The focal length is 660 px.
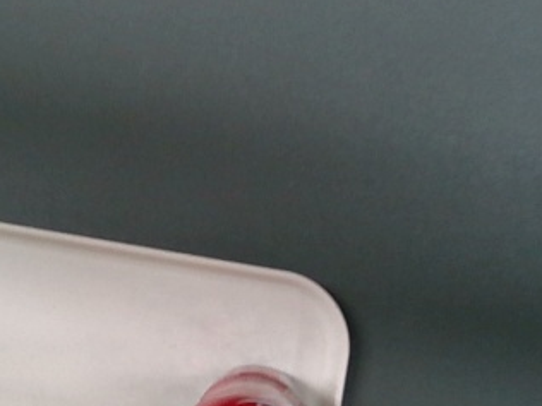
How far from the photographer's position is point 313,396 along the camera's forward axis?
1.041 feet

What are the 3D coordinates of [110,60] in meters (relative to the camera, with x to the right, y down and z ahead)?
(-0.085, -0.075, 0.344)

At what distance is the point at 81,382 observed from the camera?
318 mm

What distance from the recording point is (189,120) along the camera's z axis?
0.34m

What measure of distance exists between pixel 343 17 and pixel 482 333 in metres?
0.17

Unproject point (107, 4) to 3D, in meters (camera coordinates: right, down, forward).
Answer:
(-0.088, -0.106, 0.349)

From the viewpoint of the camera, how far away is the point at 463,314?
0.33 metres

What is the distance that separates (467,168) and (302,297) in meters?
0.10

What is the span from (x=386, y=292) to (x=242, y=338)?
2.90 inches

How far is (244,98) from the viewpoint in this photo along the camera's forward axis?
0.34 m

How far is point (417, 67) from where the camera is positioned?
346 millimetres

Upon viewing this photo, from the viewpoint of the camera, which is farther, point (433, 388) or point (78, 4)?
point (78, 4)

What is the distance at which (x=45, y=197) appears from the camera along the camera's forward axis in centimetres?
33.3

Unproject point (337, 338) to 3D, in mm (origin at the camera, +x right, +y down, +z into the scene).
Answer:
(31, 65, 321)

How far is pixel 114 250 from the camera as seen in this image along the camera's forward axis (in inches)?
12.91

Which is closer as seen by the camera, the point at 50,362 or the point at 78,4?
the point at 50,362

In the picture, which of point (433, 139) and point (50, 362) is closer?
point (50, 362)

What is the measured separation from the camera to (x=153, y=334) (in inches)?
12.68

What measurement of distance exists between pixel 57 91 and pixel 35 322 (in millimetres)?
122

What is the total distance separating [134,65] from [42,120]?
57mm

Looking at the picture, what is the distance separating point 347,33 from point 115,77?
0.400 ft
